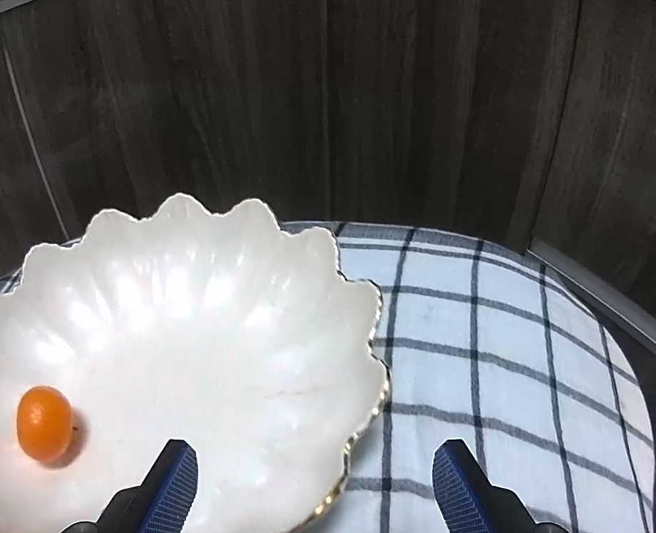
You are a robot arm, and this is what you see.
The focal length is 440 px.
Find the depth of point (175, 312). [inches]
12.5 in
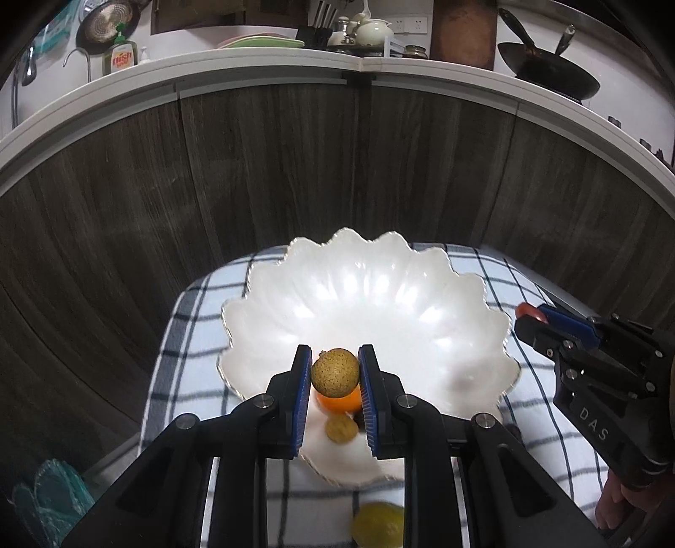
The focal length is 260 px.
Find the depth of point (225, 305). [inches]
8.9 in
